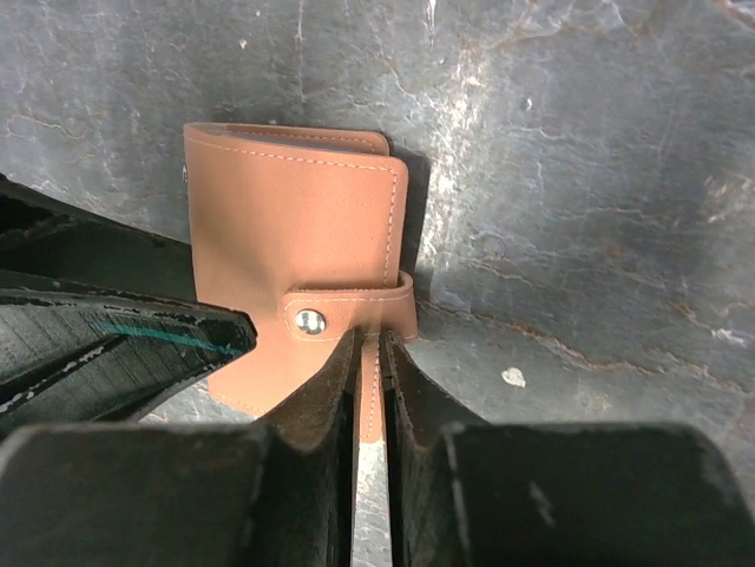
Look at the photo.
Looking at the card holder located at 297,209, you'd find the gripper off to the right in this shot.
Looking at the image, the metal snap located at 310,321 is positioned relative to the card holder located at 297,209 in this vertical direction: down.
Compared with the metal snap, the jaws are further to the right in the image.
